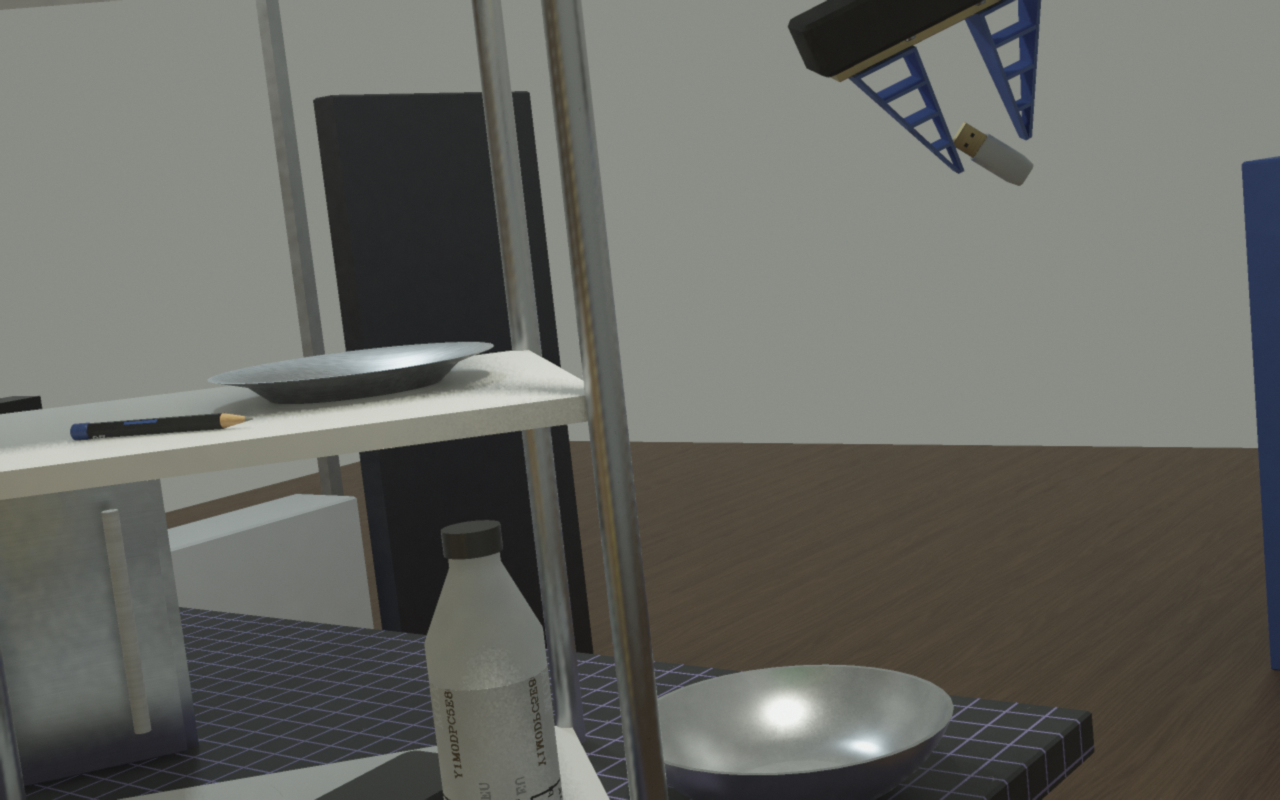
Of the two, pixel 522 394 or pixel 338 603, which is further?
pixel 338 603

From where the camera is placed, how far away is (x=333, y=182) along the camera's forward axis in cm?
289.2

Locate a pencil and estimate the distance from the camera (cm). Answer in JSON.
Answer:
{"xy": [155, 426], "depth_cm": 77.5}

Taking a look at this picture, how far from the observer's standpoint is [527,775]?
2.605 ft

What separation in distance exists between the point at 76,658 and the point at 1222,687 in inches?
90.70

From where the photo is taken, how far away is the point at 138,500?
1101 millimetres

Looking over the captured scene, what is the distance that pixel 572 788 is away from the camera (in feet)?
3.104

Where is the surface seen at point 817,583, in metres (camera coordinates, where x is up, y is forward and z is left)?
(-0.449, 3.909, -0.434)

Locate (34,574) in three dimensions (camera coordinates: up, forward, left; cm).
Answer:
(-11.8, 107.9, 40.9)

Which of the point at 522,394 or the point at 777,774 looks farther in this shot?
the point at 777,774

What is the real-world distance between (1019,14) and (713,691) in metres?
0.470

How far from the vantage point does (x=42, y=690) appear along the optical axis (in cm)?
108.7

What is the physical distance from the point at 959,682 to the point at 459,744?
7.854ft

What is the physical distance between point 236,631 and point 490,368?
64.6 centimetres

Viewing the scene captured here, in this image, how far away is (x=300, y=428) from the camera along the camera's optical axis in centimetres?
74.3

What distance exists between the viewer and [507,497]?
10.554ft

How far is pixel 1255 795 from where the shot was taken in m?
2.387

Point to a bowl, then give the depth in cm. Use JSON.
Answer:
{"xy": [800, 733], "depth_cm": 99.7}
